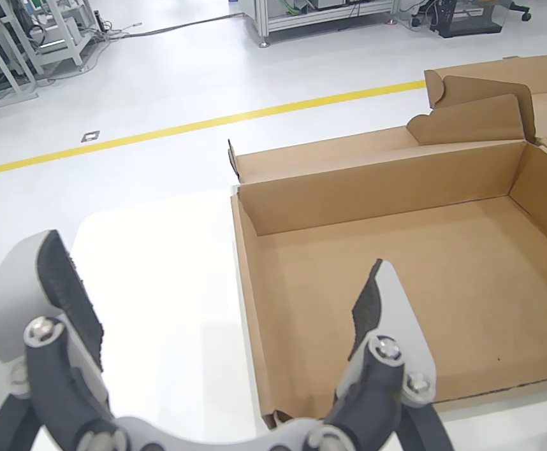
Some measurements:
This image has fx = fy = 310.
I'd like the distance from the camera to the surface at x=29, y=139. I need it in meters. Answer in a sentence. From the lens, the surface at x=29, y=139 is about 2.06 meters away.
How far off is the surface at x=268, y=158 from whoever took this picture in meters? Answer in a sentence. The depth at the surface at x=268, y=158 is 0.56 meters.
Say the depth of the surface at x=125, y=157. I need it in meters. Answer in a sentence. The camera sees the surface at x=125, y=157 at a depth of 1.78 meters.
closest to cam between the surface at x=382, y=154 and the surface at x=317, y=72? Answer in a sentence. Between the surface at x=317, y=72 and the surface at x=382, y=154, the nearer to the camera turns out to be the surface at x=382, y=154.
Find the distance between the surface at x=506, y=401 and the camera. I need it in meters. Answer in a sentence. From the look of it, the surface at x=506, y=401 is 0.24 meters from the camera.
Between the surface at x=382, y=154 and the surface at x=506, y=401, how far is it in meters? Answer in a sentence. The surface at x=506, y=401 and the surface at x=382, y=154 sit about 0.25 meters from each other.
